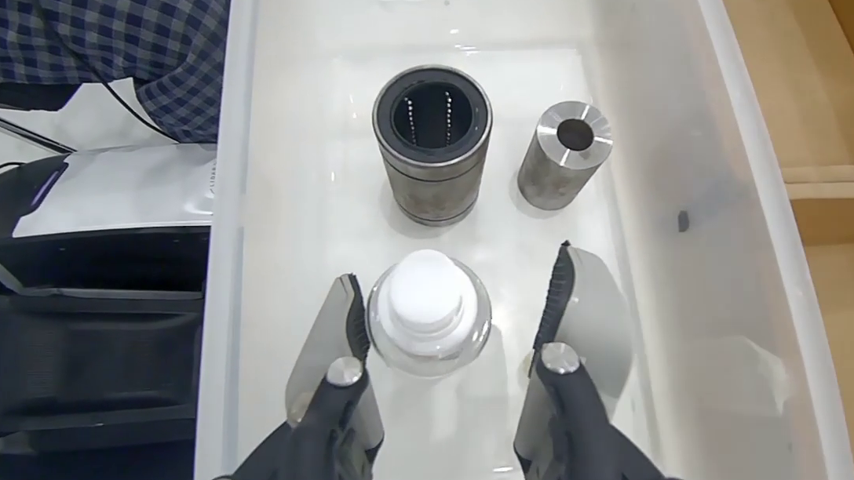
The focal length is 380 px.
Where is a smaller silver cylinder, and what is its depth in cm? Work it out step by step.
Location: (571, 140)
Opposite edges: (524, 198), (597, 109)
Apparent span = √((597 − 524)² + (198 − 109)²) = 115 px
Real span ≈ 6.0 cm
Depth = focal length × real span ÷ apparent span = 380 × 6.0 ÷ 115 = 19.8 cm
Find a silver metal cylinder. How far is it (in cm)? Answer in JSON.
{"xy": [432, 117], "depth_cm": 18.4}
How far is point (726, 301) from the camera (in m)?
0.145
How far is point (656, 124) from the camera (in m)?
0.184
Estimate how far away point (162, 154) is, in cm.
49.2
